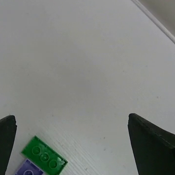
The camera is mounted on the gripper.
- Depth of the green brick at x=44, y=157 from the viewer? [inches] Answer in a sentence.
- Looking through the camera, the green brick at x=44, y=157 is about 11.0 inches away.
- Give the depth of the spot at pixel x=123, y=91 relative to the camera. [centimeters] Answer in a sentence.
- Seen from the camera, the spot at pixel x=123, y=91 lies at a depth of 37.3 centimeters.
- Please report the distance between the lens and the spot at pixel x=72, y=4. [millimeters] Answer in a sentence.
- The distance from the camera to the spot at pixel x=72, y=4 is 411 millimeters.
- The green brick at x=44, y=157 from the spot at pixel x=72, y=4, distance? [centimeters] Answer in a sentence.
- The direct distance between the green brick at x=44, y=157 and the spot at pixel x=72, y=4 works out to 30.8 centimeters.
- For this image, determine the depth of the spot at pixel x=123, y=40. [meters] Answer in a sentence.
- The estimated depth of the spot at pixel x=123, y=40 from the camera is 0.419 meters.
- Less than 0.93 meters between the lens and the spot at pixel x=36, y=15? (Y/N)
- Y
